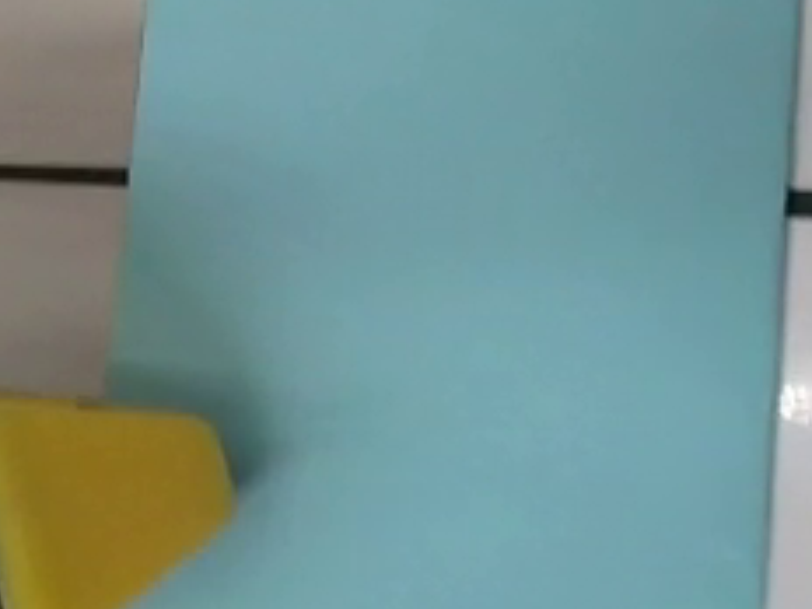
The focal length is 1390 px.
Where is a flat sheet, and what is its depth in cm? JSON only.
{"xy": [460, 344], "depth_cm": 19.3}
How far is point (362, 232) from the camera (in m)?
0.200
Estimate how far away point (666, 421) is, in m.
0.184
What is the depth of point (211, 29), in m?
0.209
